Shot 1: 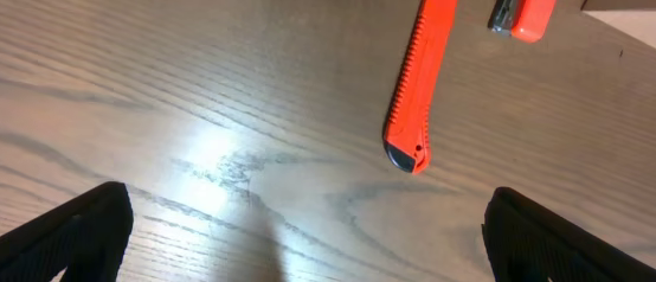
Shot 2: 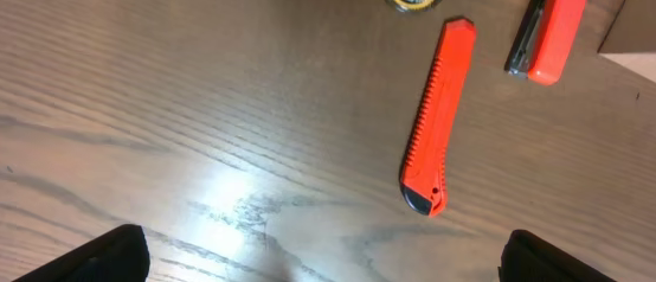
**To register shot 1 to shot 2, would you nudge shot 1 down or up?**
Down

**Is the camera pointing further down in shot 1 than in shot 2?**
Yes

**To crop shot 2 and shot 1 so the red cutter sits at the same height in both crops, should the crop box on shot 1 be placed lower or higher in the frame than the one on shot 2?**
Higher

